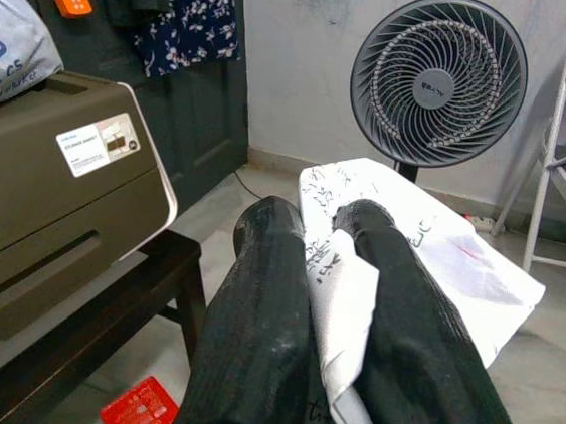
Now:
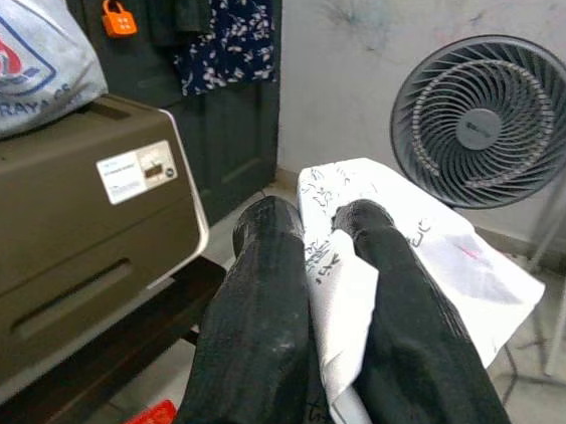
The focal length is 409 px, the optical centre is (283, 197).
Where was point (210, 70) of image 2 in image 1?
[172, 50]
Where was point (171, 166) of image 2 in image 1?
[133, 138]
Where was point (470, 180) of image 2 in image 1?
[429, 139]
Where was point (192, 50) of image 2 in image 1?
[152, 30]
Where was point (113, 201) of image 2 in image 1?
[75, 174]
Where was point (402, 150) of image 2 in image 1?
[363, 114]
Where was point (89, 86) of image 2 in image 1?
[44, 63]
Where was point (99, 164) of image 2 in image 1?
[58, 137]
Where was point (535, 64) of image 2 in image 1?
[483, 23]
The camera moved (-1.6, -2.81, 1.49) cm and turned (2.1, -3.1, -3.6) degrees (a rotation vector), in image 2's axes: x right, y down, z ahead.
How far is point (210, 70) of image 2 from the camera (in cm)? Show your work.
In image 1: (172, 50)
Lens distortion: small
With the camera's turn undone = (172, 50) rotated by (-2.1, 3.1, 3.6) degrees = (205, 63)
Disparity in y = 63 - 70 = -7 px, too small to triangulate
Estimated depth ≈ 121.3 cm
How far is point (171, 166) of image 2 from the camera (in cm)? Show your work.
In image 1: (133, 138)
Lens distortion: small
With the camera's turn undone = (133, 138) rotated by (-2.1, 3.1, 3.6) degrees = (162, 146)
Disparity in y = 146 - 166 = -20 px
Pixels from centre = 146 - 197 = -51 px
Depth = (focal length × move down - pixels from centre × move ahead) / disparity = (409 × (-2.81) - (-51) × 1.49) / (-20) = (-1149.29 - (-75.99)) / (-20) = -1073.3 / (-20) = 53.7 cm
